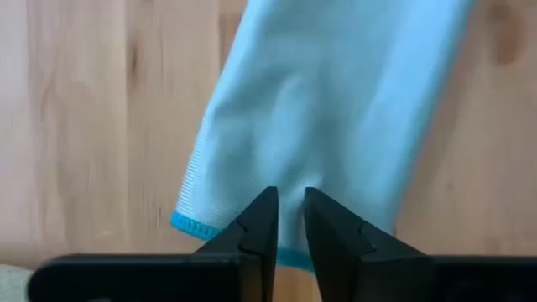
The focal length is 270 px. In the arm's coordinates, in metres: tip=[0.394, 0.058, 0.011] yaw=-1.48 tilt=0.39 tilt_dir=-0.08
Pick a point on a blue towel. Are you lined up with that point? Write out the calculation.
Blue towel: pixel (323, 101)
Spot straight below the gripper: (292, 198)
Offset right in the picture ~ 0.015 m
Offset up in the picture ~ 0.043 m
Picture right, in the arm's axes = (cos(yaw), sin(yaw)) = (cos(-1.48), sin(-1.48)) = (0.091, -0.996)
Picture up, in the arm's axes = (-sin(yaw), cos(yaw)) = (0.996, 0.091)
Move = offset right * picture right + offset up * picture up = 0.015 * (0.091, -0.996) + 0.043 * (0.996, 0.091) = (0.044, -0.011) m
New position = tip + move = (0.394, 0.058) + (0.044, -0.011) = (0.438, 0.047) m
Length of the move = sqrt(0.044**2 + (-0.011)**2) = 0.045 m
Lined up (within 0.02 m)? 0.045 >= 0.02, so no
